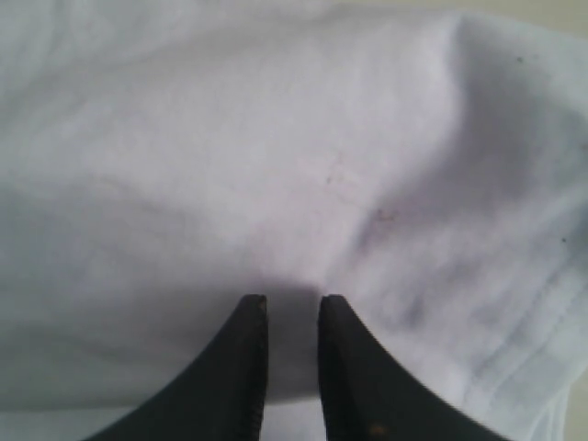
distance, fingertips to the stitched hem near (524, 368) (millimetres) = 68
